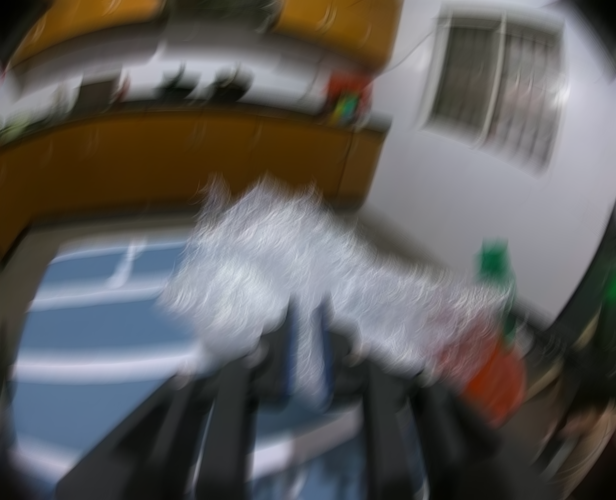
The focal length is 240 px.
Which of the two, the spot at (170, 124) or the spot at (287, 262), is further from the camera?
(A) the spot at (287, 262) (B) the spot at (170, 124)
(B) the spot at (170, 124)
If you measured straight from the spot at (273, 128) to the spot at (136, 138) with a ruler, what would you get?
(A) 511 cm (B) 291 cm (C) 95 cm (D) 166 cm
(C) 95 cm
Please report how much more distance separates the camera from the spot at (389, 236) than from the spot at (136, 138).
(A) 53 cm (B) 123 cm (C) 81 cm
(C) 81 cm
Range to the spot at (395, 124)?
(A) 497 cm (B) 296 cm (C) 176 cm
(C) 176 cm
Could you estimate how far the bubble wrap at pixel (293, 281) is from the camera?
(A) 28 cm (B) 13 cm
(B) 13 cm
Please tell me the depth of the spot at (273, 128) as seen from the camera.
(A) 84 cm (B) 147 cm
(B) 147 cm
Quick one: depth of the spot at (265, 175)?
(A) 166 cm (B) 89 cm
(A) 166 cm
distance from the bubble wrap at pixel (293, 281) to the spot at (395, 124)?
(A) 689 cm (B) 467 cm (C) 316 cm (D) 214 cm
(D) 214 cm
